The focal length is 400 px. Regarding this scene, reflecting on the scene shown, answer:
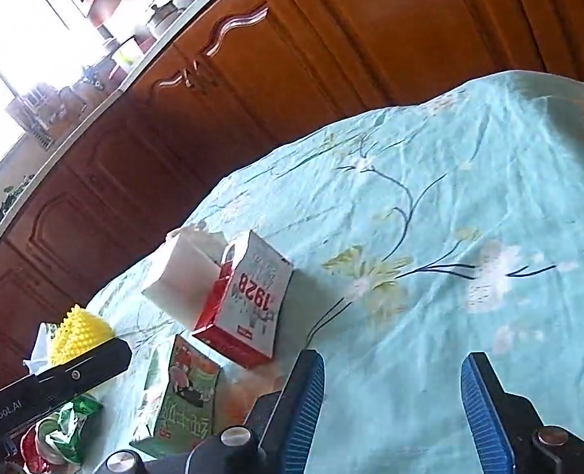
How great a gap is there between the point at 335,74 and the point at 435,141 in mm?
699

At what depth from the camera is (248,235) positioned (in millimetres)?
288

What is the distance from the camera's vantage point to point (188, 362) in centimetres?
26.9

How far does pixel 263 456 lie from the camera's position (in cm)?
7.6

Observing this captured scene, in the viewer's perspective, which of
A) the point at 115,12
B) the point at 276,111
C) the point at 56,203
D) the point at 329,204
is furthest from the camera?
the point at 115,12

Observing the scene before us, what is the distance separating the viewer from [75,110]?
158.7cm

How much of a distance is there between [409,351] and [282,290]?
12.4 cm

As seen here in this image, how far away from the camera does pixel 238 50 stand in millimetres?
1007

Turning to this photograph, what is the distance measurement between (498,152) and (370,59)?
0.694 metres

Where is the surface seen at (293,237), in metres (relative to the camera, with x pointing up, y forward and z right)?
(0.000, 0.346, 0.001)

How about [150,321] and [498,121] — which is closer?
[498,121]

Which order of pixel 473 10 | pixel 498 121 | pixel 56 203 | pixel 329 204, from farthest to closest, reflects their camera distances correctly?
pixel 56 203, pixel 473 10, pixel 329 204, pixel 498 121

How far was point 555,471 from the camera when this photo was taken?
0.178 feet

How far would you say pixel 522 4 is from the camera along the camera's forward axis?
56.0 centimetres

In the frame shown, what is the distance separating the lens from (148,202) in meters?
1.494

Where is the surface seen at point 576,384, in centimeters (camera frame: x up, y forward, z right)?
(-5.8, 11.9, 10.8)

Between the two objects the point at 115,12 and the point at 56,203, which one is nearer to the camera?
the point at 56,203

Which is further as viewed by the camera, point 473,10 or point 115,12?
point 115,12

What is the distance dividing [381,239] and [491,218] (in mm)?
78

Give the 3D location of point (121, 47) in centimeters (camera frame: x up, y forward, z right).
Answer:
(81.9, 151.5, -79.8)

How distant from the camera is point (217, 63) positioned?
108.0cm

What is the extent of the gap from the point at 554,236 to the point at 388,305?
100 millimetres

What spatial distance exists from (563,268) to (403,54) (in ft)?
2.520
